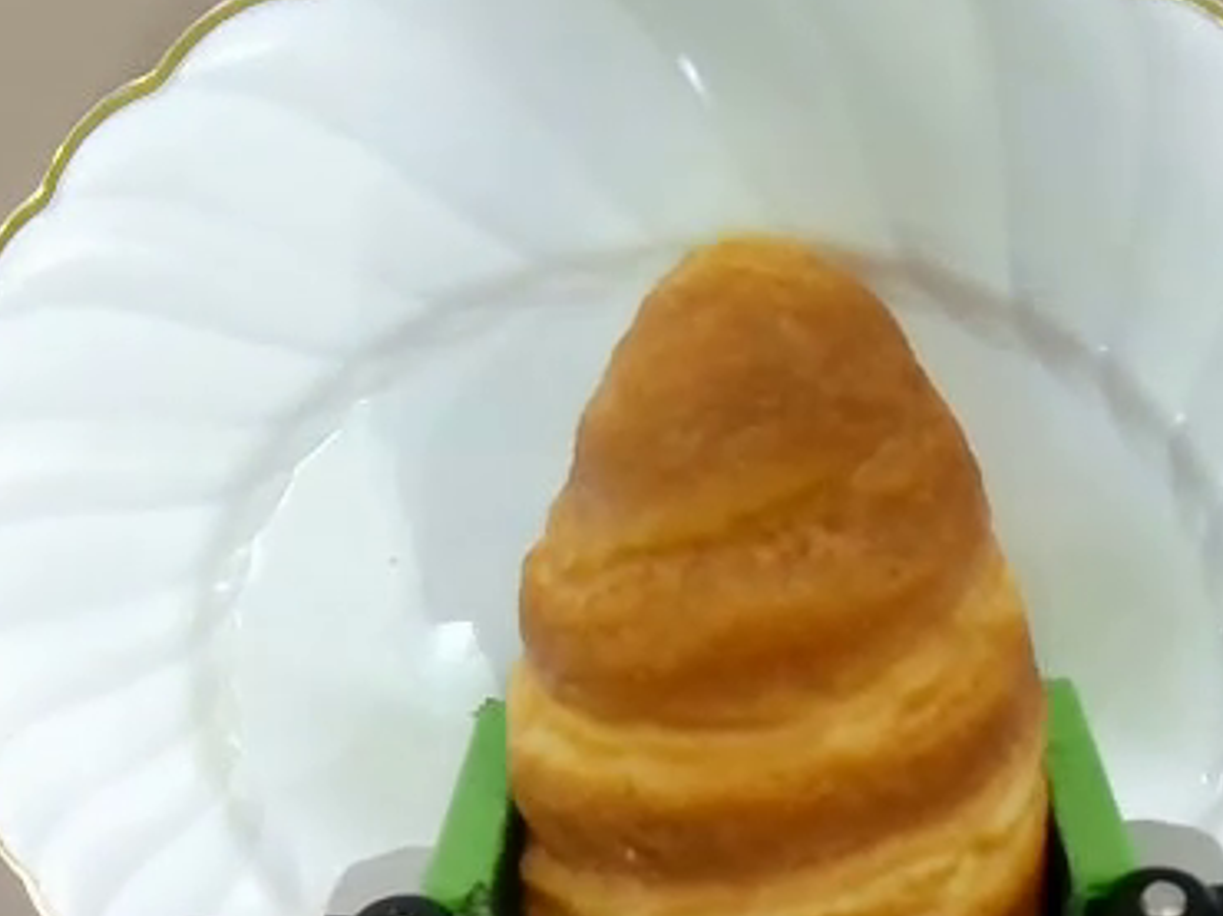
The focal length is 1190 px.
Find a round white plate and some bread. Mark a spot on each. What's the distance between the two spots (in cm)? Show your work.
Round white plate: pixel (325, 272), depth ≈ 12.1 cm
Bread: pixel (781, 606), depth ≈ 10.2 cm
Difference in the image plane ≈ 5.7 cm
Depth difference = 12.1 - 10.2 = 1.9 cm
Straight-line distance = √(difference in the image plane² + depth difference²) = √(5.7² + 1.9²) = 6.0 cm
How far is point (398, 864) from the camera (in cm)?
11.0
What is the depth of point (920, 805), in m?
0.104
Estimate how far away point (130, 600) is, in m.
0.139
